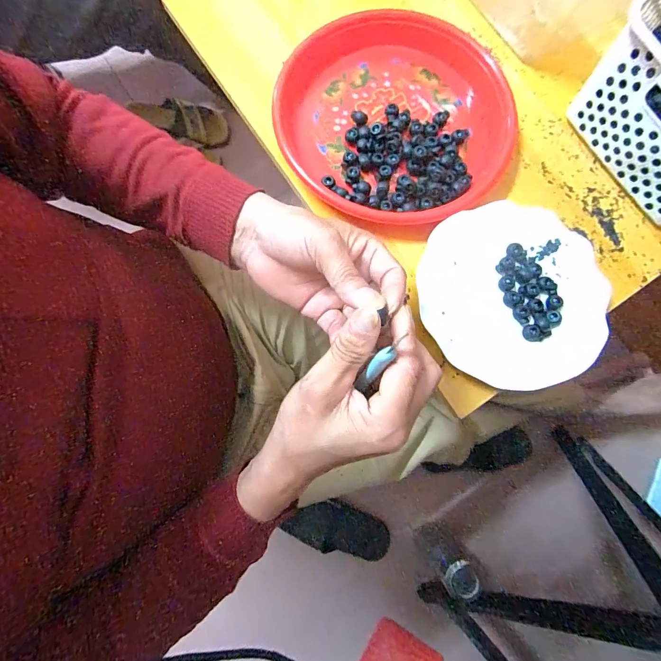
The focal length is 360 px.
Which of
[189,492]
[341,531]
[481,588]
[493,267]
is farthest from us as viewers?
[341,531]

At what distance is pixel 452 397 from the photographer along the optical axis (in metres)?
0.350

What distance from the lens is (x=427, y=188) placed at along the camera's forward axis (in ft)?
1.215

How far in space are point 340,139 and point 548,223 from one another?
237 millimetres

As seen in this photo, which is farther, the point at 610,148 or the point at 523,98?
the point at 523,98

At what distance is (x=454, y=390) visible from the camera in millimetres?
351

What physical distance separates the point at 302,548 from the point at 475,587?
2.025ft

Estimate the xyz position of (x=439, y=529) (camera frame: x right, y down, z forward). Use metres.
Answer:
(0.229, 0.419, 0.756)

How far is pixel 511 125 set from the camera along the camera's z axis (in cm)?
36.6

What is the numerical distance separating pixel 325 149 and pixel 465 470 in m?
0.724

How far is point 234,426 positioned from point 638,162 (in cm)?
49.3

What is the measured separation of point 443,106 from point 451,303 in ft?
0.767

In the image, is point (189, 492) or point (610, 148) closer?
point (189, 492)

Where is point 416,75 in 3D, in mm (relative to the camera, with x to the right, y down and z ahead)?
(99, -294, 414)

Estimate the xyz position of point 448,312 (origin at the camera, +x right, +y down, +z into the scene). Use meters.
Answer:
(0.117, -0.018, 0.357)

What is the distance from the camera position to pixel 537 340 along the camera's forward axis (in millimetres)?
357

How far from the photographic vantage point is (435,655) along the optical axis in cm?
74.2

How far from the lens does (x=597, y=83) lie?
360 millimetres

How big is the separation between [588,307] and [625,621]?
607mm

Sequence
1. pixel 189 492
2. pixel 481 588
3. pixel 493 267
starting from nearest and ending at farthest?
1. pixel 189 492
2. pixel 493 267
3. pixel 481 588

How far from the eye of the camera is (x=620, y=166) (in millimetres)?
384

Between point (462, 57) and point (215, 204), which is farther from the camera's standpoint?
point (462, 57)

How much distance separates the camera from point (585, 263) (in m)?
0.360
